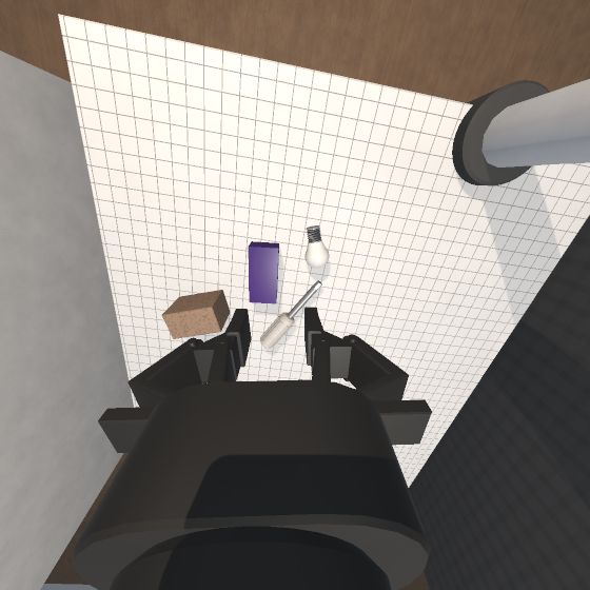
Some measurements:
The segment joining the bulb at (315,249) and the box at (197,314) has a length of 0.161 m.
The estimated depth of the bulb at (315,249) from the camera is 0.278 m.
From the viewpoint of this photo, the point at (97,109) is 0.237 m away.
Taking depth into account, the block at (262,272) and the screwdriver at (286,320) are 0.077 m apart.
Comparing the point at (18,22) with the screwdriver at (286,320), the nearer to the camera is the screwdriver at (286,320).
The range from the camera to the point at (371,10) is 0.755 m.
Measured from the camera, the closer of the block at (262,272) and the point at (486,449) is the block at (262,272).
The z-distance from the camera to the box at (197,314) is 0.282 m.
